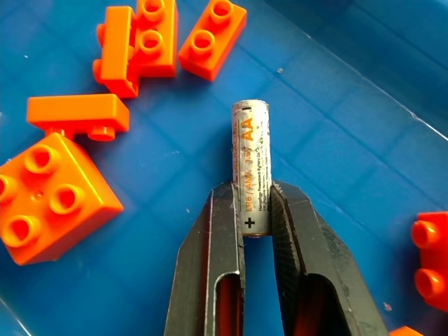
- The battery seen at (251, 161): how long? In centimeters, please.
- 4.6 cm
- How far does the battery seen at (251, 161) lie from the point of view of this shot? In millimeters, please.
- 93 mm
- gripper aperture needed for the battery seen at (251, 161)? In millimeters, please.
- 12 mm
